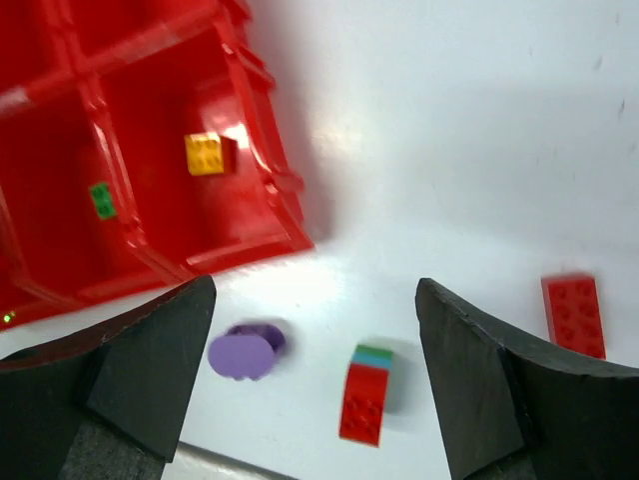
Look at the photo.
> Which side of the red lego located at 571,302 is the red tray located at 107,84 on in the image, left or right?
left
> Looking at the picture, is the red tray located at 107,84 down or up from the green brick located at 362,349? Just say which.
up
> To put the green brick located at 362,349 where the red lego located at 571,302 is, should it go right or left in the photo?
right
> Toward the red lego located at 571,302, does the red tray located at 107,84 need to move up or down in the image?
down
